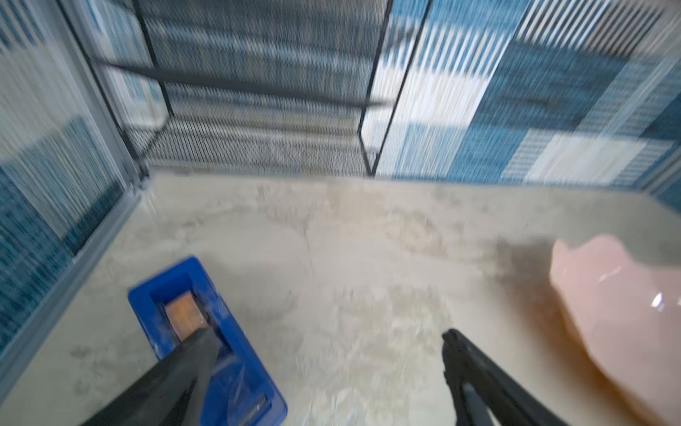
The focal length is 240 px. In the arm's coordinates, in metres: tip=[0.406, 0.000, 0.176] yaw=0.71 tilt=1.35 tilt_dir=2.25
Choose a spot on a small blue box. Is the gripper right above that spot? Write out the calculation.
Small blue box: pixel (242, 349)
Spot straight below the gripper: below the image
Error right in the image ~ -0.058 m
Error up in the image ~ 0.037 m
Image right, in the arm's axes = (cos(yaw), sin(yaw)) = (cos(0.71), sin(0.71)) = (0.758, 0.652)
Image up, in the arm's axes = (-sin(yaw), cos(yaw)) = (-0.652, 0.758)
Move = error right * image right + error up * image up = -0.058 * (0.758, 0.652) + 0.037 * (-0.652, 0.758) = (-0.068, -0.010) m
Target = tip + move = (0.406, 0.000) + (-0.068, -0.010) = (0.338, -0.010) m
Length of the move = sqrt((-0.068)**2 + (-0.010)**2) = 0.069 m
Lined up (within 0.02 m)? 0.069 >= 0.02, so no
